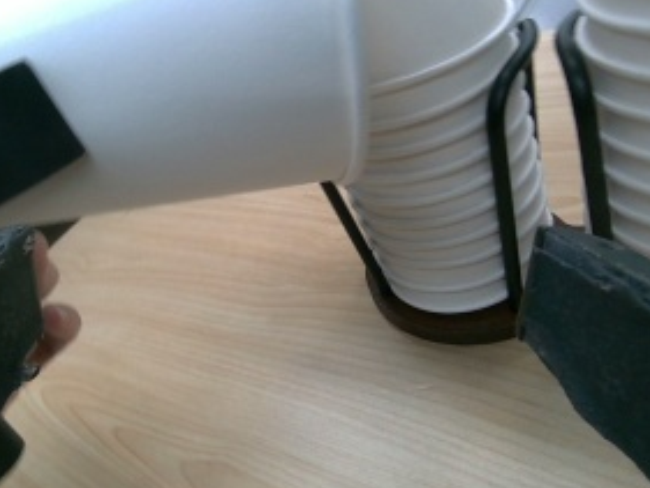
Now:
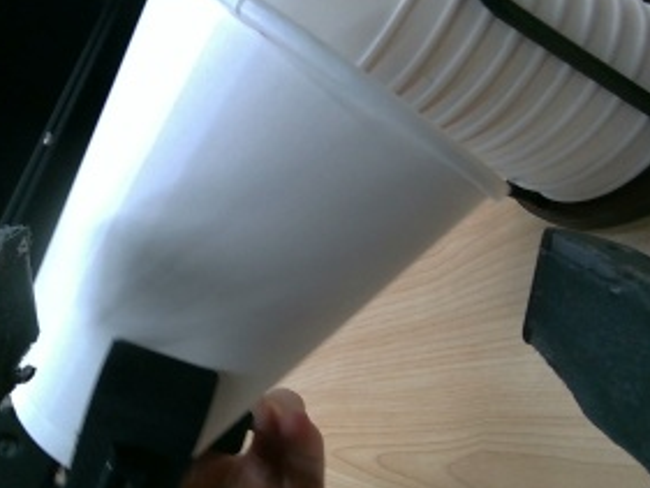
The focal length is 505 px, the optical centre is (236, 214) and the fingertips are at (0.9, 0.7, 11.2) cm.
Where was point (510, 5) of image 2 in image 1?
[499, 128]
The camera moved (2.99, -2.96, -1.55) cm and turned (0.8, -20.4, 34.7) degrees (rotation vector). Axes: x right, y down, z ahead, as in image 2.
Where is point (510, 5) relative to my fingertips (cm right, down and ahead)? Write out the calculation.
Same point in image 1: (499, 128)
Lens distortion: small
Corrected for the turn = (499, 128) rotated by (-0.8, 20.4, -34.7) degrees = (641, -120)
Shift in x = 641 - 510 = 131 px
Pixels from centre = 641 - 236 = 405 px
Depth = (focal length * move right - pixels from centre * move ahead) / shift = (505 * 2.99 - 405 * (-1.55)) / 131 = (1509.95 - (-627.75)) / 131 = 2137.7 / 131 = 16.3 cm
Right of the camera = (x - centre x) * depth / focal length = (510 - 236) * 16.3 / 505 = 8.8 cm
Down from the camera = (y - centre y) * depth / focal length = (5 - 214) * 16.3 / 505 = -6.7 cm
From the fingertips = (right, down, depth) - fingertips = (8.8, -6.7, 16.3) - (0.9, 0.7, 11.2) = (7.9, -7.4, 5.1) cm
If I closed now, would that point be between the fingertips? no
